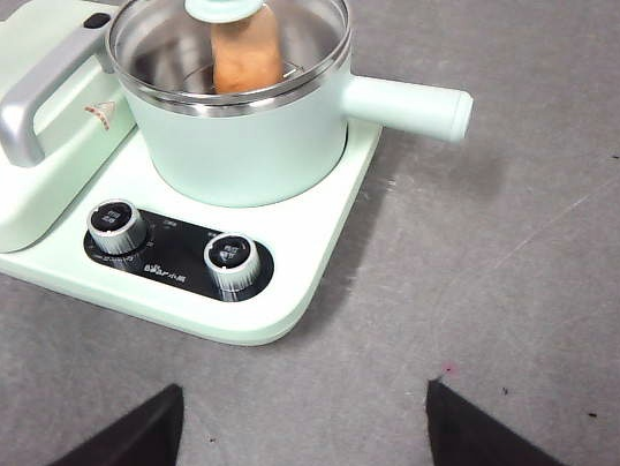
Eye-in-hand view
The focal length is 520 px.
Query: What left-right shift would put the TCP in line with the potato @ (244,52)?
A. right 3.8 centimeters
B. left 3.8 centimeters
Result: B
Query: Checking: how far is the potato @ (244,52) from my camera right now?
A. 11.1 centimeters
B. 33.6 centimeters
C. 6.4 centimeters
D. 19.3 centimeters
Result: B
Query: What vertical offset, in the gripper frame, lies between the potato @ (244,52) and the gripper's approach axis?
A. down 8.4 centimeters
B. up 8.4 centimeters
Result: B
